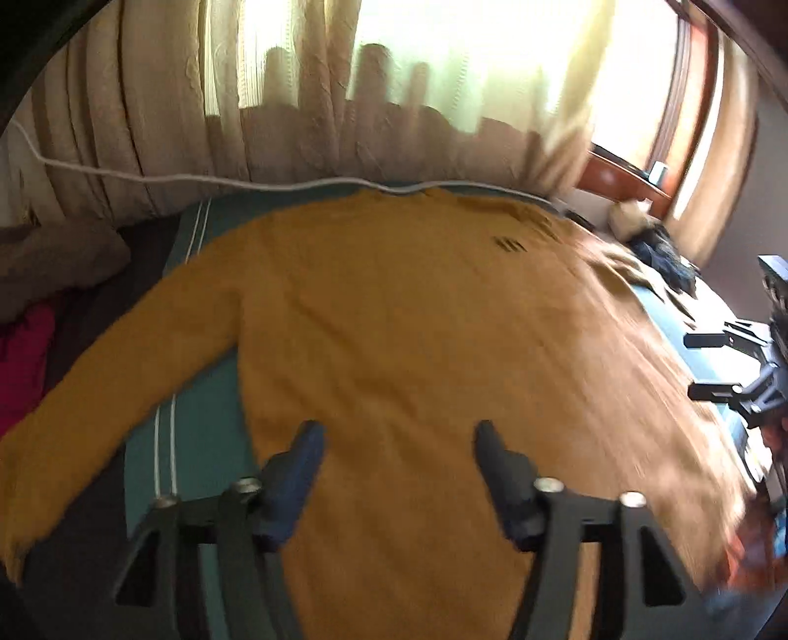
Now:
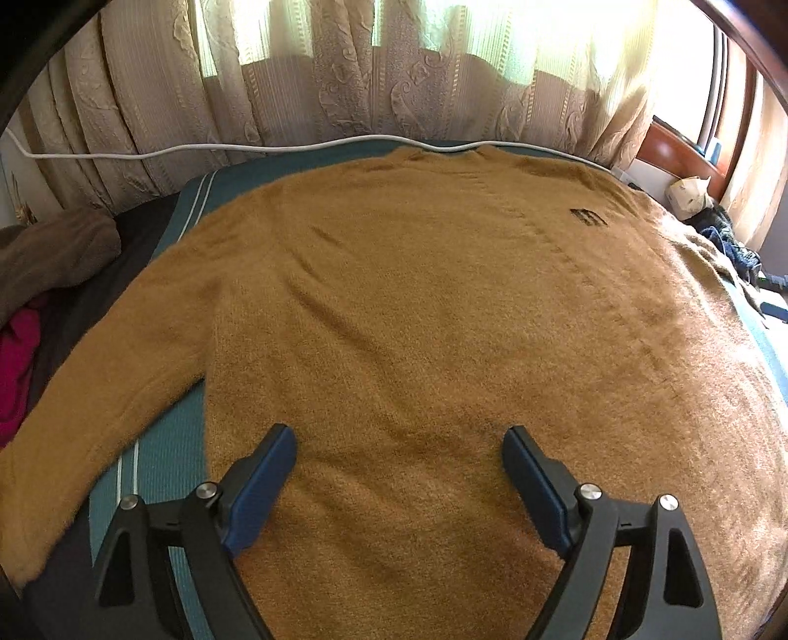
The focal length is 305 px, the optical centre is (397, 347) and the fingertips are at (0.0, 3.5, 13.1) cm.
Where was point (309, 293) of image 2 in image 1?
[305, 306]
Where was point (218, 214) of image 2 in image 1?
[223, 239]
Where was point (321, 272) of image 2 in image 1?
[312, 290]
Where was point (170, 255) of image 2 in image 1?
[184, 270]
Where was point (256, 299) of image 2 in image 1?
[266, 312]
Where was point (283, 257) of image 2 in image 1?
[284, 278]
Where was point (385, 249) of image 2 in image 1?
[361, 272]
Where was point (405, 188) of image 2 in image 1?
[369, 223]
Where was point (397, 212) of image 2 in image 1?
[365, 243]
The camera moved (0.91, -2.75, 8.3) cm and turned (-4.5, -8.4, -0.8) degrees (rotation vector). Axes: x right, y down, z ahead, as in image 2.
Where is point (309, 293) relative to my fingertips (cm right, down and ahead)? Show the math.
Match in image 1: (305, 306)
Lens distortion: small
With the camera's turn undone = (305, 306) rotated by (4.5, 8.4, 0.8) degrees = (352, 282)
Shift in x = 352 - 309 = 43 px
Pixels from centre = 352 - 397 = -45 px
Depth = (focal length * move right - pixels from centre * move ahead) / shift = (305 * 0.91 - (-45) * 8.3) / 43 = (277.55 - (-373.5)) / 43 = 651.05 / 43 = 15.1 cm
Right of the camera ~ -4.6 cm
Down from the camera ~ -2.8 cm
From the fingertips = (right, down, depth) - fingertips = (-4.6, -2.8, 15.1) - (0.0, 3.5, 13.1) = (-4.6, -6.3, 2.0) cm
Between the fingers? no
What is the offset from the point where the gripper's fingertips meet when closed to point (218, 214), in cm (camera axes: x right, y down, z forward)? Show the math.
Match in image 1: (223, 239)
Lens distortion: large, but it has little effect on this depth
With the camera's turn undone = (223, 239) rotated by (4.5, 8.4, 0.8) degrees = (275, 218)
Shift in x = 275 - 218 = 57 px
Pixels from centre = 275 - 397 = -122 px
Depth = (focal length * move right - pixels from centre * move ahead) / shift = (305 * 0.91 - (-122) * 8.3) / 57 = (277.55 - (-1012.6)) / 57 = 1290.15 / 57 = 22.6 cm
Right of the camera ~ -16.5 cm
Down from the camera ~ -12.2 cm
From the fingertips = (right, down, depth) - fingertips = (-16.5, -12.2, 22.6) - (0.0, 3.5, 13.1) = (-16.5, -15.7, 9.5) cm
Between the fingers? no
